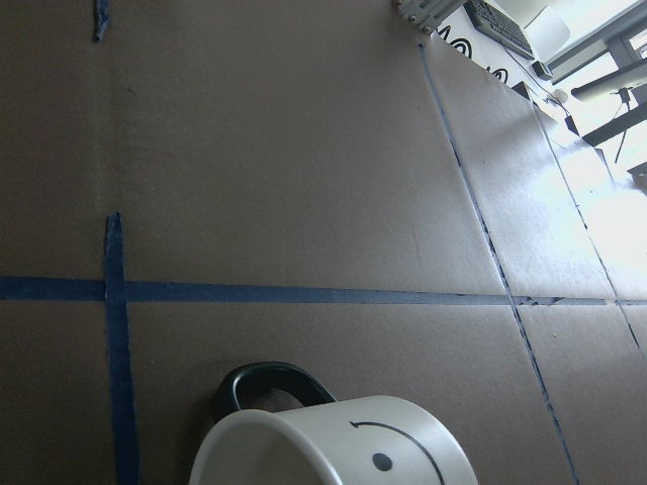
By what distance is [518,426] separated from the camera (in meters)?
0.399

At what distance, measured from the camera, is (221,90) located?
0.312 metres

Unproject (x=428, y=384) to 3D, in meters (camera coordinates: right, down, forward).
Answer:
(0.075, 0.101, 0.338)

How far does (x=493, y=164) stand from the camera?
609 mm

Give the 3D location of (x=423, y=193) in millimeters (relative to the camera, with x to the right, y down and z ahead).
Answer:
(95, -48, 446)

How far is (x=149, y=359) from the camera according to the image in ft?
0.688

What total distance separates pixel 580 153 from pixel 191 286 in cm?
98.1

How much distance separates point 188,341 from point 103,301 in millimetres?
43

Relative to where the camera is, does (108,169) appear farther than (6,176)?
Yes

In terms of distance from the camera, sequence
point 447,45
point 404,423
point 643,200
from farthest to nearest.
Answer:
1. point 643,200
2. point 447,45
3. point 404,423

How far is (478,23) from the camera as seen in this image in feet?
4.044

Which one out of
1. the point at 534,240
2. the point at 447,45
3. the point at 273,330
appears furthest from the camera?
the point at 447,45

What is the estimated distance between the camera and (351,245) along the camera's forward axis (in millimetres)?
341

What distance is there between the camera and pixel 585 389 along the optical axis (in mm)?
526

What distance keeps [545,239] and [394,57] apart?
12.37 inches

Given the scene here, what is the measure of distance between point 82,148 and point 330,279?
163 mm

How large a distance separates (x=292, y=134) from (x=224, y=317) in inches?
6.23

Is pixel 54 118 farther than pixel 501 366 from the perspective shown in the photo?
No

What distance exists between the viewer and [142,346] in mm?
210

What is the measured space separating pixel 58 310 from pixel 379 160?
0.958 feet

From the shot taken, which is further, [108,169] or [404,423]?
[108,169]

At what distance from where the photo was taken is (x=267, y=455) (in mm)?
192

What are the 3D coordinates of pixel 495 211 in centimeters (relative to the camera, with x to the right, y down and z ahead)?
(20.2, -3.8, 54.9)
